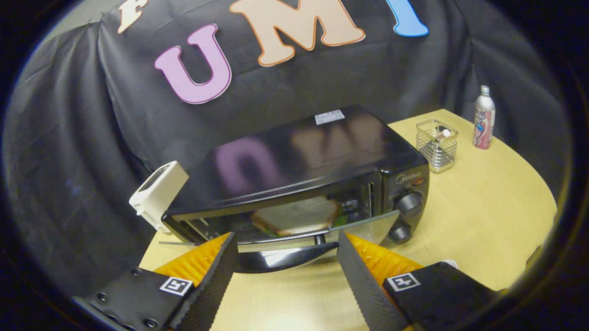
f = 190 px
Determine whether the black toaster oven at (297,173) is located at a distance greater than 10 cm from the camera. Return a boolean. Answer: True
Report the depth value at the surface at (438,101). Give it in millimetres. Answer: 584 mm
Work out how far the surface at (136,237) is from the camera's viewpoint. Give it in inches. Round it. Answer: 22 in
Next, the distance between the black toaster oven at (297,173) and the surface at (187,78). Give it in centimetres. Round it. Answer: 61 cm
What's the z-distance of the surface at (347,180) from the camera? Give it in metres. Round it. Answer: 0.18 m
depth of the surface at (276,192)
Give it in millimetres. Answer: 190 mm
